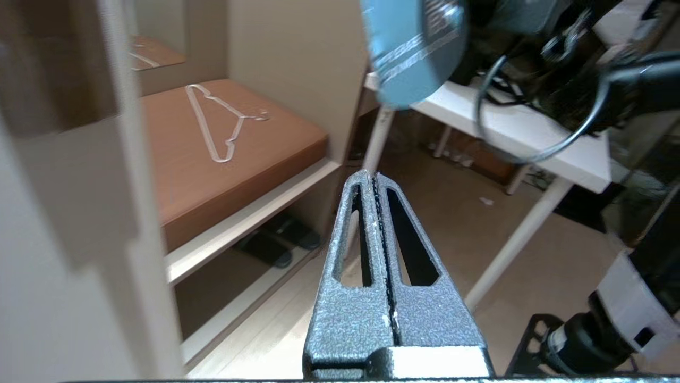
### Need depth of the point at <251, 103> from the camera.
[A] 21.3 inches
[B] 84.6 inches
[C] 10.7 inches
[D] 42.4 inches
[D]

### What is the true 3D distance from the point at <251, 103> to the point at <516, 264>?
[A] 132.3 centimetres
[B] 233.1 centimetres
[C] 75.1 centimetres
[A]

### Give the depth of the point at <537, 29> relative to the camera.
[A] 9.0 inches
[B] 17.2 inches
[A]

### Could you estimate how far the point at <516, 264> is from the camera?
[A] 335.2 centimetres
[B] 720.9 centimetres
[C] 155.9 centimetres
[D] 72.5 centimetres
[C]

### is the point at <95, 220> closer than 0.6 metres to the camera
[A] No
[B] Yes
[B]

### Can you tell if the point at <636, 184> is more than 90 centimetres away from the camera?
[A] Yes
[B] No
[A]

